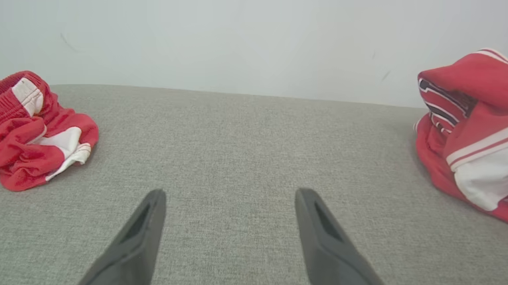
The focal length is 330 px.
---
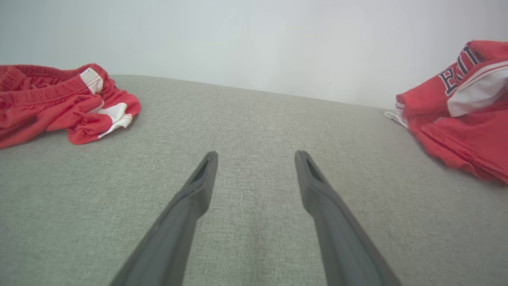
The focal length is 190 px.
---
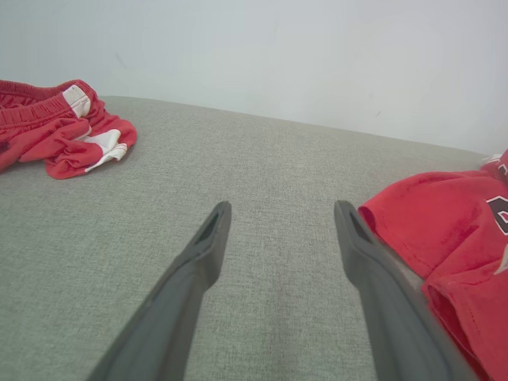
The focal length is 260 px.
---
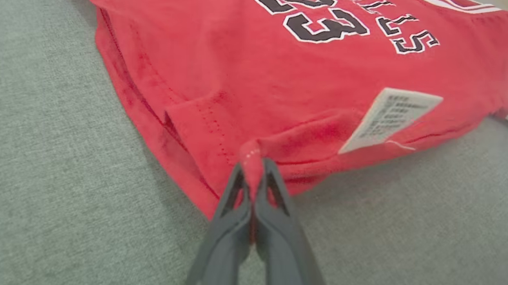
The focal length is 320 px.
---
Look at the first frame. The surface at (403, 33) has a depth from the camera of 62.4cm.
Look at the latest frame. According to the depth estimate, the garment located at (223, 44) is 23.4cm from the camera.
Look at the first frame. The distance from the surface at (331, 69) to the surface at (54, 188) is 53.3cm.
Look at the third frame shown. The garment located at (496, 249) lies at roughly 20.1cm from the camera.
